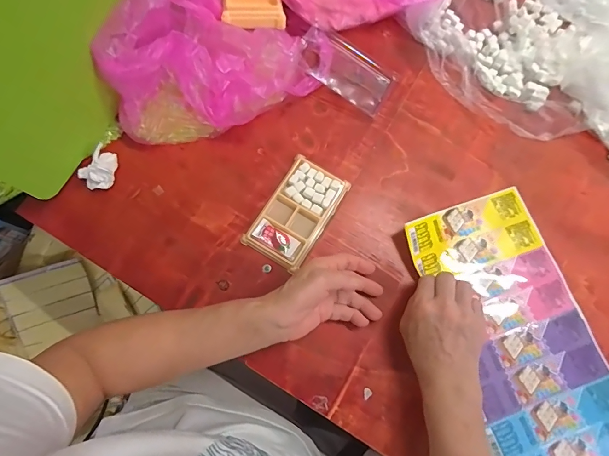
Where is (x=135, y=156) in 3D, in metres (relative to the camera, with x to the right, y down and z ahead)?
(-0.223, -0.095, 0.464)

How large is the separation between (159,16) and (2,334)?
0.90 meters

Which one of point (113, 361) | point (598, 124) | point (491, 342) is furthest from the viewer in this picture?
point (598, 124)

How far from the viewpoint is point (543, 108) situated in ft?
1.61

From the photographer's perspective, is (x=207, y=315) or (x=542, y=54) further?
(x=542, y=54)

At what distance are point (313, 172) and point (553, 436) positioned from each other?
1.345 ft

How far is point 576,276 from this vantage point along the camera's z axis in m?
0.45

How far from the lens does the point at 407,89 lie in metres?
0.51

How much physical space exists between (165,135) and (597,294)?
58.1 cm

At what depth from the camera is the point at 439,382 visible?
0.36 metres

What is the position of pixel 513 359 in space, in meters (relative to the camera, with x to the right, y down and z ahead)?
(0.244, 0.155, 0.421)

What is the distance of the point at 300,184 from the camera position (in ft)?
1.50

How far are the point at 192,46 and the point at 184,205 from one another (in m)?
0.19

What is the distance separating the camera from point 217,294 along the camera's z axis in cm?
43.1

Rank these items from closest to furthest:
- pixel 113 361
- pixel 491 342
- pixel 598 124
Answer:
pixel 113 361, pixel 491 342, pixel 598 124

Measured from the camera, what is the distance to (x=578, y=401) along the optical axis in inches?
16.20

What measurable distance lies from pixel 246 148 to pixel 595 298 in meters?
0.48

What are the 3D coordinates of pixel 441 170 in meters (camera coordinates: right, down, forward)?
(0.181, -0.076, 0.475)

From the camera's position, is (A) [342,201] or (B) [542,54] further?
(B) [542,54]

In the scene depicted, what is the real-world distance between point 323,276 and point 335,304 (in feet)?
0.22

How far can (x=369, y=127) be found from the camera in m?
0.49

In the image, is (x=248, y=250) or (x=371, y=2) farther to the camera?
(x=371, y=2)

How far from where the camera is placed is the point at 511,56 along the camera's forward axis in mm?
511
